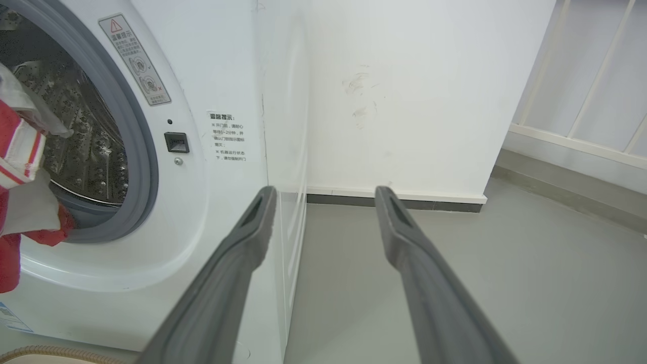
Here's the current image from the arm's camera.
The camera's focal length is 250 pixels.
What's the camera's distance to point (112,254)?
Approximately 0.366m.
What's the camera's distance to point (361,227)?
Approximately 0.895m.
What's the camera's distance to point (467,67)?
Approximately 0.755m.
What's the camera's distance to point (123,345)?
Approximately 0.474m.
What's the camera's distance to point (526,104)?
Approximately 1.253m.
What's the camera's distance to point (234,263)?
Approximately 0.075m.
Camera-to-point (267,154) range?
Around 0.255m.
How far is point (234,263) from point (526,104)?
Around 1.651m, point to point.
